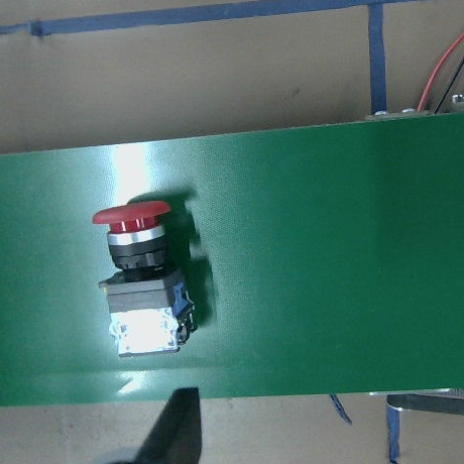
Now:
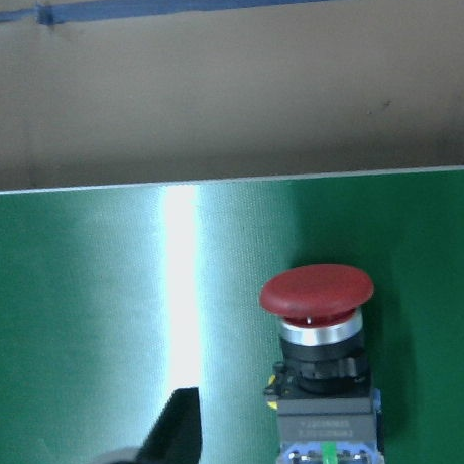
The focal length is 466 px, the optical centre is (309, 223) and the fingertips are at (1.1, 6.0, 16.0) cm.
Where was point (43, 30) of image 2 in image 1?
[34, 40]
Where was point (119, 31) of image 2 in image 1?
[94, 40]
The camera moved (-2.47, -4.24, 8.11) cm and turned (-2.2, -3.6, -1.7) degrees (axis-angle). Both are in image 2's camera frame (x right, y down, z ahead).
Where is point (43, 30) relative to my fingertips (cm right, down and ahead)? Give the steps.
In image 1: (34, 40)
Lens distortion: small
Corrected for the turn = (34, 40) rotated by (2.2, 3.6, 1.7) degrees = (74, 18)
Shift in x = 74 − 43 = 31 px
Pixels from centre = 74 − 309 = -235 px
Depth = (focal length × move right − pixels from centre × move ahead) / shift = (466 × (-2.47) − (-235) × 8.11) / 31 = (-1151.02 − (-1905.85)) / 31 = 754.83 / 31 = 24.3 cm
Right of the camera = (x − centre x) × depth / focal length = (43 − 309) × 24.3 / 466 = -13.9 cm
Down from the camera = (y − centre y) × depth / focal length = (30 − 223) × 24.3 / 466 = -10.1 cm
From the fingertips = (right, down, depth) − fingertips = (-13.9, -10.1, 24.3) − (1.1, 6.0, 16.0) = (-15.0, -16.1, 8.3) cm
Between the fingers? no
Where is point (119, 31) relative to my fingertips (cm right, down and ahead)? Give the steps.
In image 1: (94, 40)
Lens distortion: small
Corrected for the turn = (94, 40) rotated by (2.2, 3.6, 1.7) degrees = (131, 18)
Shift in y = 18 − 31 = -13 px
Pixels from centre = 18 − 223 = -205 px
Depth = (focal length × move down − pixels from centre × move ahead) / shift = (466 × (-4.24) − (-205) × 8.11) / (-13) = (-1975.84 − (-1662.55)) / (-13) = -313.29 / (-13) = 24.1 cm
Right of the camera = (x − centre x) × depth / focal length = (119 − 309) × 24.1 / 466 = -9.8 cm
Down from the camera = (y − centre y) × depth / focal length = (31 − 223) × 24.1 / 466 = -9.9 cm
From the fingertips = (right, down, depth) − fingertips = (-9.8, -9.9, 24.1) − (1.1, 6.0, 16.0) = (-10.9, -15.9, 8.1) cm
Between the fingers? no
